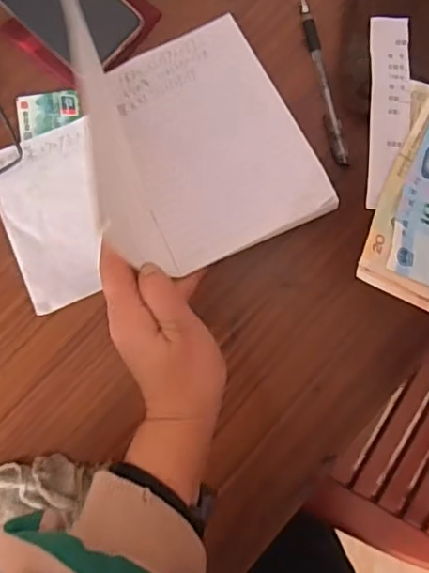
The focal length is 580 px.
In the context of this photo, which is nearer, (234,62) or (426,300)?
(426,300)

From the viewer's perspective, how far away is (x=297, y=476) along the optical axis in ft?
1.647

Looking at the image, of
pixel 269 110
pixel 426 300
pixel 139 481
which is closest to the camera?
pixel 139 481

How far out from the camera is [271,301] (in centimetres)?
50.7

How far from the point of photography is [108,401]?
20.16 inches

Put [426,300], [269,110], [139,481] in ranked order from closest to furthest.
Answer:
[139,481] < [426,300] < [269,110]

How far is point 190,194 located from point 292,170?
8.5 centimetres

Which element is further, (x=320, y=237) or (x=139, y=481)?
(x=320, y=237)

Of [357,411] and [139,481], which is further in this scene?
[357,411]

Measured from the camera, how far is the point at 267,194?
456 mm

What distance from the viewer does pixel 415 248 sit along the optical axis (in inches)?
16.00

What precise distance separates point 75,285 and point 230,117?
7.57 inches

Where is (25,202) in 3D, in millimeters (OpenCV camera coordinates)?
(-162, -74, 506)

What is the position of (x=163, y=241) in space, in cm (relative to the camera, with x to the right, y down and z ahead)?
(-3.9, -3.6, 45.7)

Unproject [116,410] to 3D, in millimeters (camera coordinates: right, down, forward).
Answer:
(-80, 100, 512)

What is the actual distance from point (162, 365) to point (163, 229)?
121 millimetres

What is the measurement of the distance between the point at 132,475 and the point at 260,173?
23.7 cm

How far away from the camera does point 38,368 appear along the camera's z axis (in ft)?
1.665

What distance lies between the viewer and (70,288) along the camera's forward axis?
19.84 inches

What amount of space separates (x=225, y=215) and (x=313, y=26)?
0.199m

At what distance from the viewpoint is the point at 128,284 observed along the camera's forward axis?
398 mm

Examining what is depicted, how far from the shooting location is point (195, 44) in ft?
1.592

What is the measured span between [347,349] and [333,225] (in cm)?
10.6
